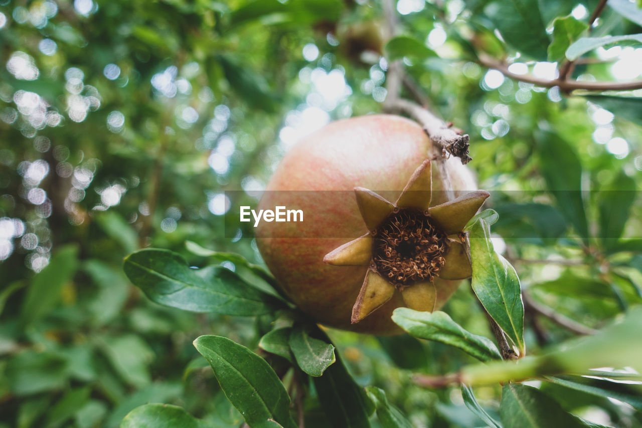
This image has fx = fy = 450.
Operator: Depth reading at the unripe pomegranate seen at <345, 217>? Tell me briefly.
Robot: Looks like 13.9 cm.
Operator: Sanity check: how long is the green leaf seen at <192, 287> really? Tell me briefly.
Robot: 5.5 cm or so.
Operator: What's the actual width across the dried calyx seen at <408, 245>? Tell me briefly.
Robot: I'd estimate 5.2 cm.
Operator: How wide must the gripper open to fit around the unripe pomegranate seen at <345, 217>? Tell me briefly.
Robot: I'd put it at 7.0 cm.
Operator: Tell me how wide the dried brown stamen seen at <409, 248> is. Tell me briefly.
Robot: Best guess: 2.4 cm.
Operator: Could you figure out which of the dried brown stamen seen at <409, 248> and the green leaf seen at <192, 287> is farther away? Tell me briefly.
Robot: Probably the green leaf.
